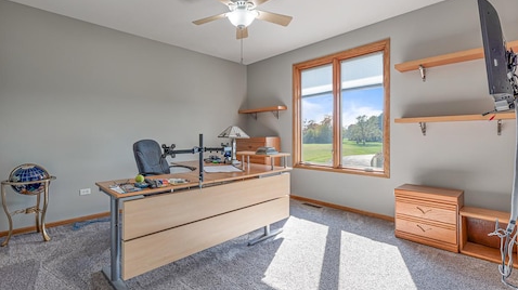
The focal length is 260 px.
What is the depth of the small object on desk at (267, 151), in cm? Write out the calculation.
Edges: (255, 151), (278, 151)
Real size ≈ 31.3 cm
Size in pixels = 278 - 255 = 23 px
Depth = focal length × real size / size in pixels = 260 × 31.3 / 23 = 353.8 cm
